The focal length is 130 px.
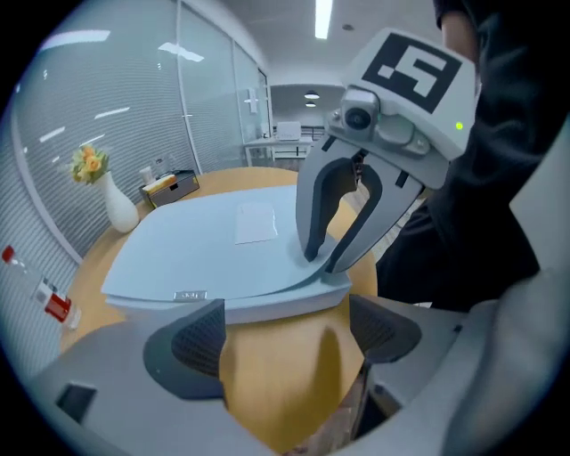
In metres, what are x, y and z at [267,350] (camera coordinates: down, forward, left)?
(0.136, 0.117, 0.020)

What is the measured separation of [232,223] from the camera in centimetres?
18.2

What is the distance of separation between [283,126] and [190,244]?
6.605 feet

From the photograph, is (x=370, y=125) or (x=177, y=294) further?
(x=177, y=294)

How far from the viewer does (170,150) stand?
69.5 cm

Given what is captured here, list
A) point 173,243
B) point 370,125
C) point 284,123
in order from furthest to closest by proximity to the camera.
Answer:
point 284,123
point 173,243
point 370,125

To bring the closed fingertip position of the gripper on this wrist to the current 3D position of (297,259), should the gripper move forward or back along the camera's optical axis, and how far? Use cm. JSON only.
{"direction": "forward", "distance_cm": 2.7}

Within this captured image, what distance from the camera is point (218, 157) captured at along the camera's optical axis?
4.201 feet

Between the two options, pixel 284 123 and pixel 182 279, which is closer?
pixel 182 279

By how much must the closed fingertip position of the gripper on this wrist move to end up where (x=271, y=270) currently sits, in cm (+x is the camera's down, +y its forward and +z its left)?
(-1.2, 2.0, 2.3)

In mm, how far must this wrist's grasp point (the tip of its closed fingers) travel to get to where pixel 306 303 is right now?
26

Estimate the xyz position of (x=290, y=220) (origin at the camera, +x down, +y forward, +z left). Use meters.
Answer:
(-0.011, 0.182, -0.007)

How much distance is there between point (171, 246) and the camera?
15.2cm

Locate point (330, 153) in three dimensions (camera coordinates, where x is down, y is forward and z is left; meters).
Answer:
(-0.071, 0.112, -0.042)

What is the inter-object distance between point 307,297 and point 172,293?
0.140 meters

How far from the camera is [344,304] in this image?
154 millimetres

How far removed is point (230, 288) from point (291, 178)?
47.4 cm

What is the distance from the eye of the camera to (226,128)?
4.303ft

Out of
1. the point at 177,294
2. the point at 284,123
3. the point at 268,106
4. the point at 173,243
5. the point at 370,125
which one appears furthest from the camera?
the point at 268,106

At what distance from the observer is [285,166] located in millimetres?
3180

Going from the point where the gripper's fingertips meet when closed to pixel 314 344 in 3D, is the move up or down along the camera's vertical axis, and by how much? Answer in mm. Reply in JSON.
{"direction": "down", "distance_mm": 78}

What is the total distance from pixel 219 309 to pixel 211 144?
156.8cm

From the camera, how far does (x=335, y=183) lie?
0.128m

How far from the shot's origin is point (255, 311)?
0.373 feet

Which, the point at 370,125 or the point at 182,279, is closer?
the point at 370,125

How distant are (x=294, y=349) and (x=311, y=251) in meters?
0.114

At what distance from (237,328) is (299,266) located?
11.1cm
